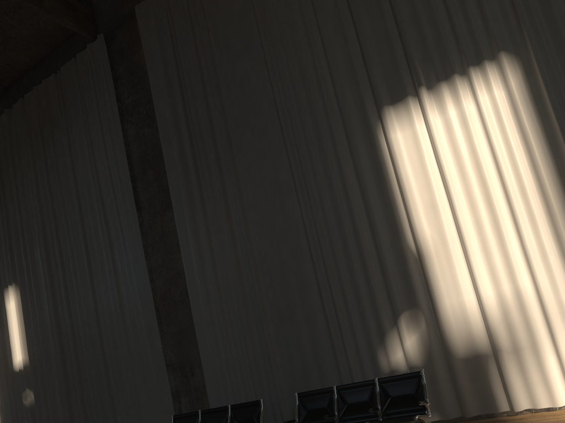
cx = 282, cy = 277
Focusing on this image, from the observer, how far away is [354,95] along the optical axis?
7.16m

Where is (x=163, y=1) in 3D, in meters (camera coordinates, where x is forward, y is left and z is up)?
(9.21, 2.27, 5.24)

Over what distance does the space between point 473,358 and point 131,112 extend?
26.0ft

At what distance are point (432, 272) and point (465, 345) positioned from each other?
1.03 metres

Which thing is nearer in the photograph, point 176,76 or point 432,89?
point 432,89

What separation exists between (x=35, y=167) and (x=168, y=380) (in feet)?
20.3

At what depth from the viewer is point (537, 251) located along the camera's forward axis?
19.2 feet

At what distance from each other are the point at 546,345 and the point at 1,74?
1280cm

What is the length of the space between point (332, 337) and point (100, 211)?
19.0 feet

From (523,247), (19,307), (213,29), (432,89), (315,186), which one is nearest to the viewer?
(523,247)

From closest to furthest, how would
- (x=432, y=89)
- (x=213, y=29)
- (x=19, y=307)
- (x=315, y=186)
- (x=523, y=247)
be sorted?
(x=523, y=247)
(x=432, y=89)
(x=315, y=186)
(x=213, y=29)
(x=19, y=307)

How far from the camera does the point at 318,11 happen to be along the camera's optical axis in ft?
24.5

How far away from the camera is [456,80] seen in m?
6.37

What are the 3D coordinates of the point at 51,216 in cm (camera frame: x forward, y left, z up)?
(1088, 519, 137)

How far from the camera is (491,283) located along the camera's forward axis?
6.15m

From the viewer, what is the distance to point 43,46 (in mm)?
11043

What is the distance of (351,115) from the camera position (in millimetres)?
7134

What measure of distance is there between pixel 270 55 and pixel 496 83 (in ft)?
11.8

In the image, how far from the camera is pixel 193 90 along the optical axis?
28.9ft

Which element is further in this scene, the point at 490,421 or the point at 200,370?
the point at 200,370

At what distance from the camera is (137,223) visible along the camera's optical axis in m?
9.47

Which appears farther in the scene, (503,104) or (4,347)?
(4,347)

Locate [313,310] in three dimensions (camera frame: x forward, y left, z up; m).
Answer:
(7.39, -0.47, -0.51)
